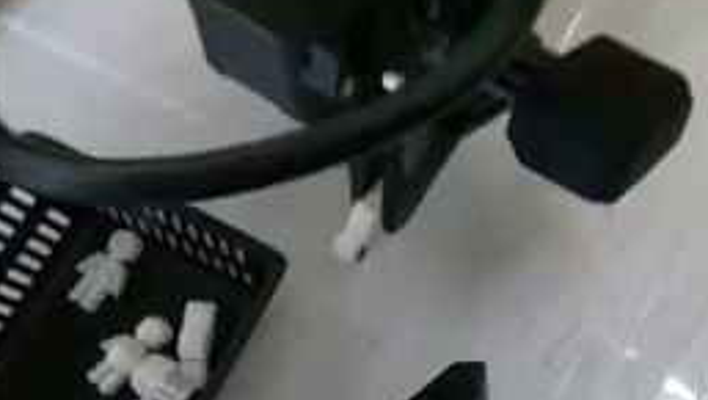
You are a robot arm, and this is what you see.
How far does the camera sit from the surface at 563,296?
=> 14.6 in
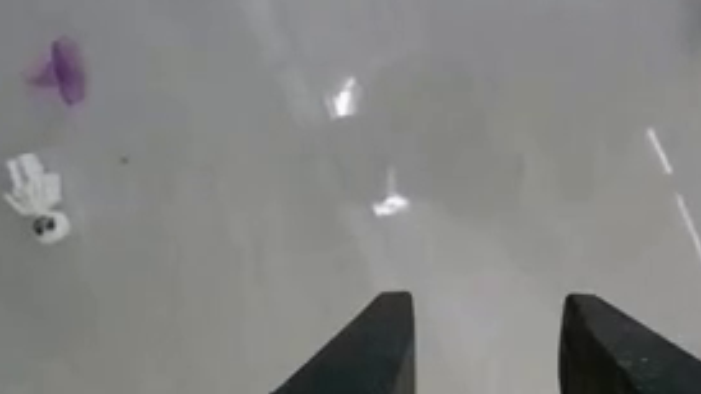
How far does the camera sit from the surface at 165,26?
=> 12.5 in
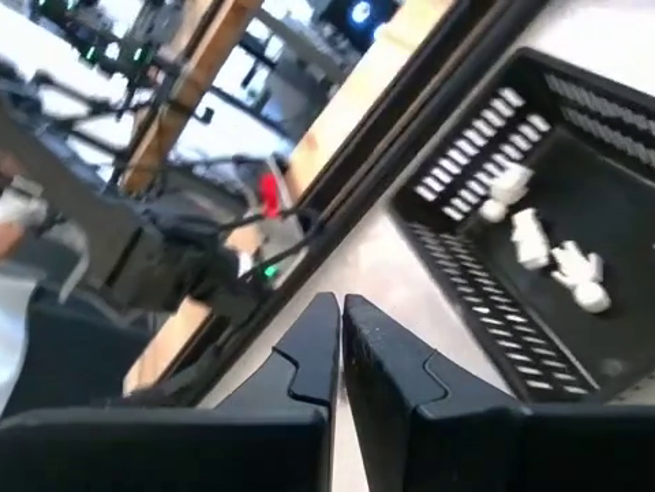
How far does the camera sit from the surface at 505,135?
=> 10.0 in
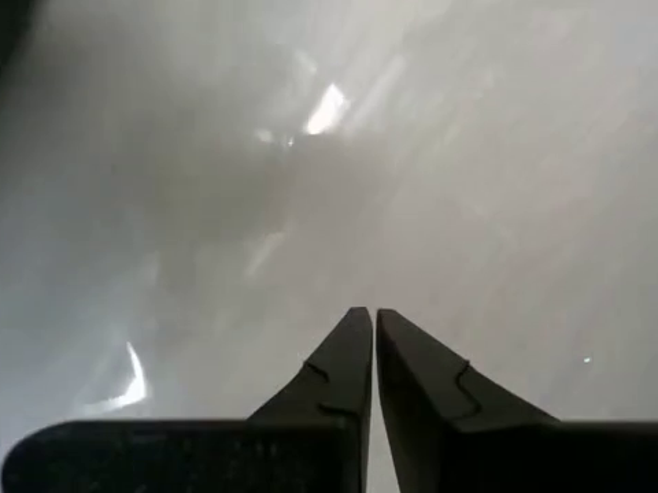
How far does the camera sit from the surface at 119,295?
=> 5.8 in
